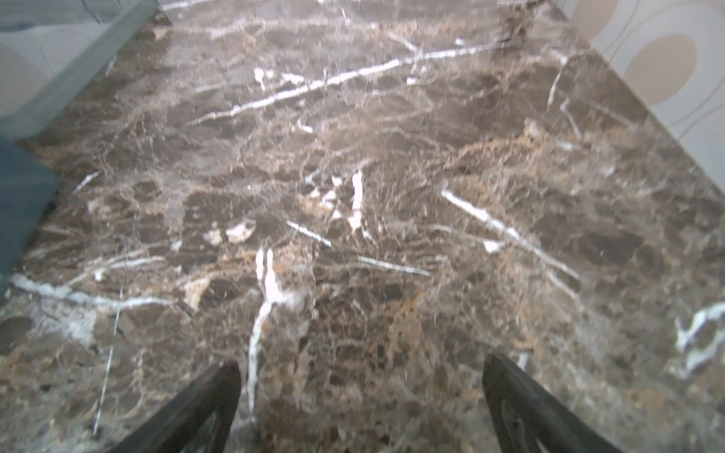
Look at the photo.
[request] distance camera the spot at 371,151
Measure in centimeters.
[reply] 17.4 centimeters
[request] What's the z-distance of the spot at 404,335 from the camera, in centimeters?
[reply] 12.4 centimeters
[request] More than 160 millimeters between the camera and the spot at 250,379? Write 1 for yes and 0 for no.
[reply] 0
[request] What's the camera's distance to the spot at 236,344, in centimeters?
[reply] 12.1 centimeters
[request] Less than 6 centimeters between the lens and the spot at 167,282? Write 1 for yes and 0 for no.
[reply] 0
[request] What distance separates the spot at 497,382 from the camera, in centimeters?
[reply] 8.7 centimeters
